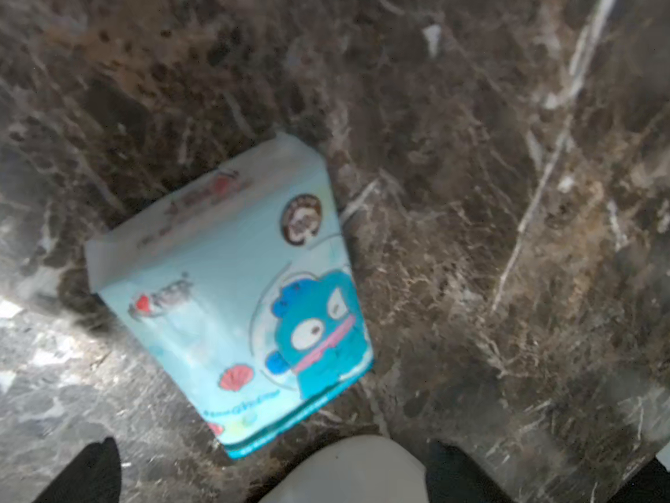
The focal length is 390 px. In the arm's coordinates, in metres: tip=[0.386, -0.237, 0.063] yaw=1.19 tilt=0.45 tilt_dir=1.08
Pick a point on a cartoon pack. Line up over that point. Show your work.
Cartoon pack: at (235, 297)
Going straight down, the gripper lands at: (262, 421)
Offset right in the picture ≈ -0.004 m
Offset up in the picture ≈ 0.039 m
Picture right, in the arm's axes = (cos(yaw), sin(yaw)) = (cos(1.19), sin(1.19)) = (0.372, 0.928)
Picture up, in the arm's axes = (-sin(yaw), cos(yaw)) = (-0.928, 0.372)
Move = offset right · picture right + offset up · picture up = -0.004 · (0.372, 0.928) + 0.039 · (-0.928, 0.372) = (-0.038, 0.011) m
New position = tip + move = (0.386, -0.237) + (-0.038, 0.011) = (0.348, -0.226) m
Distance to move = √((-0.038)² + 0.011²) = 0.040 m
Lined up already (within 0.02 m)? 0.040 ≥ 0.02, so no
